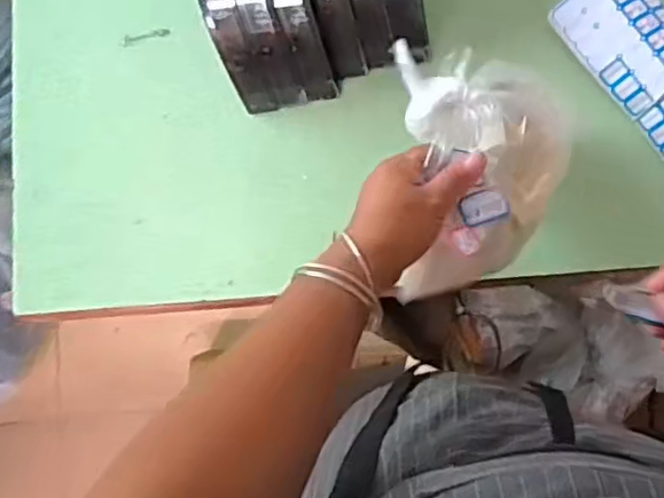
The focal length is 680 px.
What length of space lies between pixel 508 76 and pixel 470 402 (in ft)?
0.876

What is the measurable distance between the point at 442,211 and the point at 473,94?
8.9 centimetres

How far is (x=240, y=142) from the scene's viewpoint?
735 millimetres

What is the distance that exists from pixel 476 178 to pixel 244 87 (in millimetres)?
299

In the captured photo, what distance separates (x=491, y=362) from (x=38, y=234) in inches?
21.65

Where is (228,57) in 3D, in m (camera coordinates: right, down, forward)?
(-0.092, -0.185, 0.661)

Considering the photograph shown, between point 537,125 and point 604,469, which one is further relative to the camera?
point 537,125

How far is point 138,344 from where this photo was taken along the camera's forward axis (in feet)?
5.186

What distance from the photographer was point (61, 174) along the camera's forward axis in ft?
2.531

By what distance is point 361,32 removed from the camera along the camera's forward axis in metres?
0.651

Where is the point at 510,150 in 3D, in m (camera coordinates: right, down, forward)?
(0.146, -0.080, 0.526)

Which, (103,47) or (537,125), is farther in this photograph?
(103,47)

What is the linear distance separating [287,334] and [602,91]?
1.381ft

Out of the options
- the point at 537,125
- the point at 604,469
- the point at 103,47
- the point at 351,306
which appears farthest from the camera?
the point at 103,47

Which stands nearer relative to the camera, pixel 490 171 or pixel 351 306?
pixel 351 306

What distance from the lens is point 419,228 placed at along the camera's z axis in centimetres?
47.6

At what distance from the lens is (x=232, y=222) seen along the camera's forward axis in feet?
2.416

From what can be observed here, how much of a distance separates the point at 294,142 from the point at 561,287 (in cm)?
31.7

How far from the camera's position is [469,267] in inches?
21.91

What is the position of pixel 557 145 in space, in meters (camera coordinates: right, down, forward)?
(0.185, -0.084, 0.524)

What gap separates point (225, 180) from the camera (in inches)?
29.17

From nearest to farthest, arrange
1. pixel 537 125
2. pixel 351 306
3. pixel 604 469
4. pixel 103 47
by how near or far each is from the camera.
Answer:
pixel 604 469 → pixel 351 306 → pixel 537 125 → pixel 103 47

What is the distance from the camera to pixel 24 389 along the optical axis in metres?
1.586
